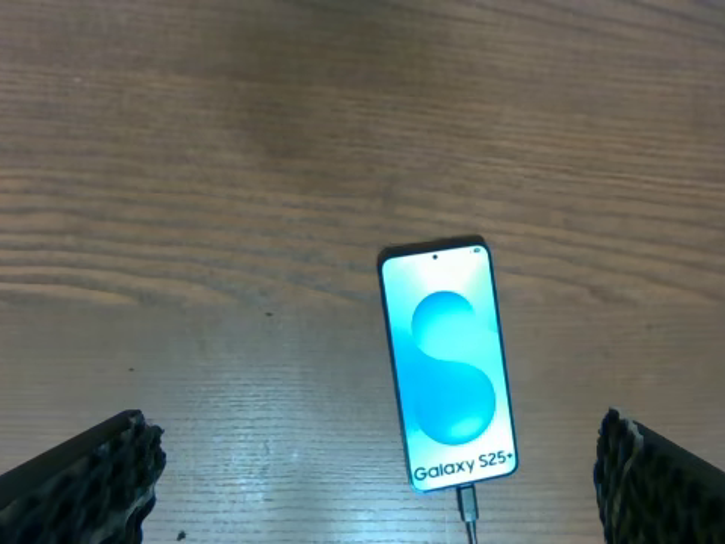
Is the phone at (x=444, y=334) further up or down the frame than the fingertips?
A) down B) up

B

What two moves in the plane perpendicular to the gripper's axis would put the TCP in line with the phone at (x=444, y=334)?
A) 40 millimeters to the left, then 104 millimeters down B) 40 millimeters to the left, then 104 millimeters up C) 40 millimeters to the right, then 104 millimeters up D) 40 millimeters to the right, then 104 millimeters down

D

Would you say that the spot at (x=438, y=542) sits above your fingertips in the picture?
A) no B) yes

A

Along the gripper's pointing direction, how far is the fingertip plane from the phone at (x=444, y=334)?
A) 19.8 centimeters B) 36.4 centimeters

A

